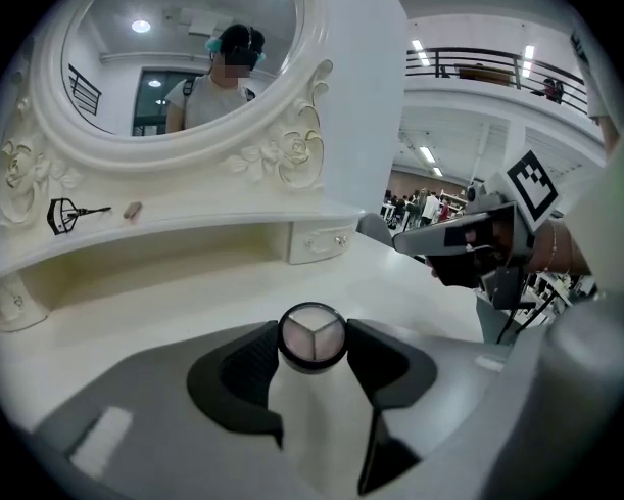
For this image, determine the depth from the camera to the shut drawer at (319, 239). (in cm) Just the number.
25.4
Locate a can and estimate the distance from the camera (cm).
Not in the image.
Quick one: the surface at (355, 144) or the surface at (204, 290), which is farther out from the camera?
surface at (355, 144)
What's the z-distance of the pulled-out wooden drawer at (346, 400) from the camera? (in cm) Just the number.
Pulled-out wooden drawer not found.
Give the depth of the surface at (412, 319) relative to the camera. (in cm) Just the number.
17.8
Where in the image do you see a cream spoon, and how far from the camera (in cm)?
No cream spoon in this image.
